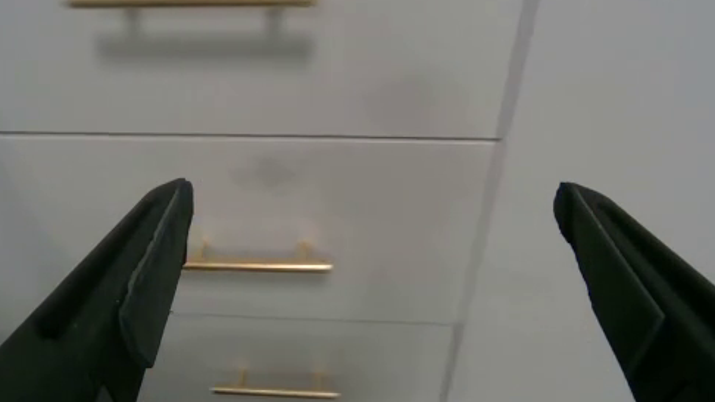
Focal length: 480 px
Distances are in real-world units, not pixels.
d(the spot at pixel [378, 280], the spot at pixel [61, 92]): 32.3 cm
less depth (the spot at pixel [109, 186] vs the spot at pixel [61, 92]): the spot at pixel [61, 92]
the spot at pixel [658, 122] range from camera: 36.9 cm
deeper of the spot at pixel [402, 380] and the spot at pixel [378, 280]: the spot at pixel [402, 380]
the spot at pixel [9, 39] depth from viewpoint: 31.5 cm
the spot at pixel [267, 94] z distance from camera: 34.8 cm
